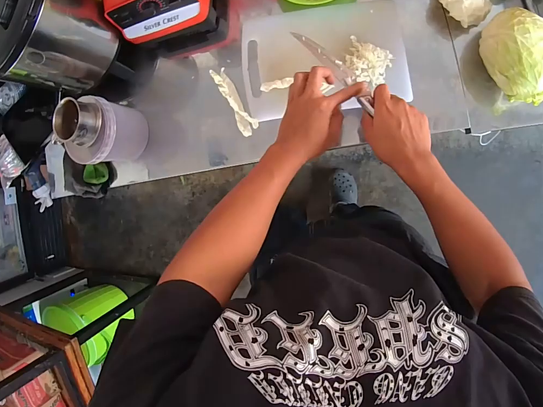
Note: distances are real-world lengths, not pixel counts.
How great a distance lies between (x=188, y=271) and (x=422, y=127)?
1.223 ft

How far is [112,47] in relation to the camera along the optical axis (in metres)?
0.564

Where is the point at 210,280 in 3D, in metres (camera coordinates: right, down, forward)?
(-0.071, 0.088, 0.372)

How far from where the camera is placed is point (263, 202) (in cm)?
44.4

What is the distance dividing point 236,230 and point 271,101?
0.973 feet

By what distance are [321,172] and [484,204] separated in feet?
2.463

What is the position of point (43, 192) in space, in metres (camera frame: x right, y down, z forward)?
(-0.710, -0.011, 0.855)

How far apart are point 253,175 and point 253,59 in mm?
277

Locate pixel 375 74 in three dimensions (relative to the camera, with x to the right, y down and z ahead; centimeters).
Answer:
(18.2, -22.7, 53.8)

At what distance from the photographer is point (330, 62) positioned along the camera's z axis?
1.703ft

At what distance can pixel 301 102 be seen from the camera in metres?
0.481

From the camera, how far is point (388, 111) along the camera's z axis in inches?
17.25

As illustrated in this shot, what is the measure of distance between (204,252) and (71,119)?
362mm

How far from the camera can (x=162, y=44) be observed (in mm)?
666

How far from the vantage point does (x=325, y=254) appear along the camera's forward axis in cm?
43.2

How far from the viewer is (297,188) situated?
135.6 centimetres

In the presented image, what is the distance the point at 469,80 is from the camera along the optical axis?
532mm
